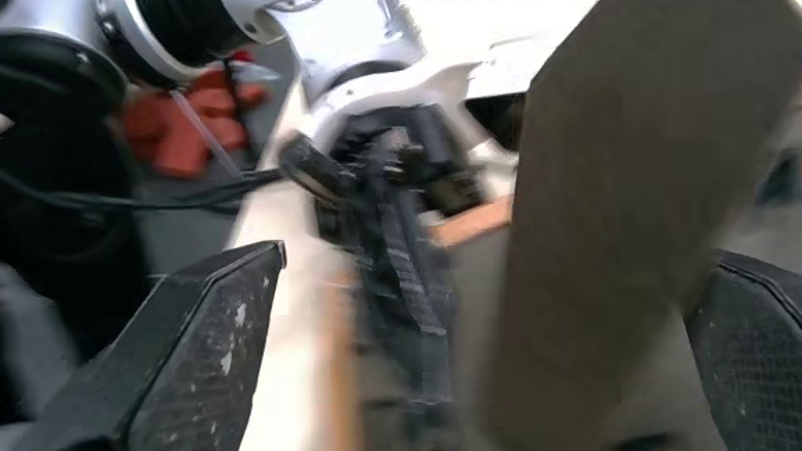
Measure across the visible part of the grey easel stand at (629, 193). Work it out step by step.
Actual size ≈ 3.6 cm
Opposite edges: (523, 133), (715, 242)
Size in the image = √((715 - 523)² + (242 - 133)²) = 221 px
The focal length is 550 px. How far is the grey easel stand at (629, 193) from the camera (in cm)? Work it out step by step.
Depth = focal length · actual size / size in the image = 550 · 3.6 / 221 = 9.0 cm
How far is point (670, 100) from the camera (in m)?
0.08
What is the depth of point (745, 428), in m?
0.08
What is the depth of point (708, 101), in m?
0.08
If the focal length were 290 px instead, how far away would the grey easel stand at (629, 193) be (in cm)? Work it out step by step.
Depth = focal length · actual size / size in the image = 290 · 3.6 / 221 = 4.7 cm
